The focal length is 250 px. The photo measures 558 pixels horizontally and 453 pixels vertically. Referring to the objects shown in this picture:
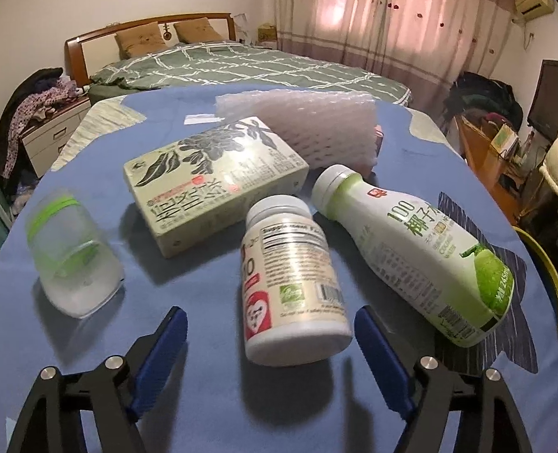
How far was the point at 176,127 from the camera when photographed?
0.941 ft

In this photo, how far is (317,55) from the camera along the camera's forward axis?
270.7 centimetres

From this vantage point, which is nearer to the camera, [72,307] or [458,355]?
[72,307]

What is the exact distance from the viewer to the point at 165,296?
5.33 inches

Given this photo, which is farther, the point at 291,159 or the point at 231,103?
the point at 231,103

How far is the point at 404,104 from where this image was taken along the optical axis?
55.84 inches

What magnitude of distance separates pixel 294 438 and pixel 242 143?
190mm

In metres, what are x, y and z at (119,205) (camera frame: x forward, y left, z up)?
(0.184, 0.135, 0.021)

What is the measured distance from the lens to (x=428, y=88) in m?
2.173

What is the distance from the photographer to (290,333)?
8.7cm

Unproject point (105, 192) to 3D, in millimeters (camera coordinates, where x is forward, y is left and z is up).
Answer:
(194, 160, 35)

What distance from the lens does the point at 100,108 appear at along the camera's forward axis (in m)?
0.305

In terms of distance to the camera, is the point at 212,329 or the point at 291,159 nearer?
the point at 212,329

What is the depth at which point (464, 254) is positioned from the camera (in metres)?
0.113

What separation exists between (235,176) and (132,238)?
0.088m

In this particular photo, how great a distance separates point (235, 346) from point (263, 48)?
10.037 feet

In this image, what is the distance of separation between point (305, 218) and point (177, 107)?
303mm

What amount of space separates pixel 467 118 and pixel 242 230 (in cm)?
233.9

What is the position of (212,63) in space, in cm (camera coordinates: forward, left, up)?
(154.6, 47.2, 122.2)

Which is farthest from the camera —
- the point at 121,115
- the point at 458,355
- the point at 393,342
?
the point at 121,115

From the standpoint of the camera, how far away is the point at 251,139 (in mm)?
184

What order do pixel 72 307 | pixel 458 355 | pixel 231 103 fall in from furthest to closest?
1. pixel 231 103
2. pixel 458 355
3. pixel 72 307

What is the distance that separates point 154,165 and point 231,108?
0.316ft
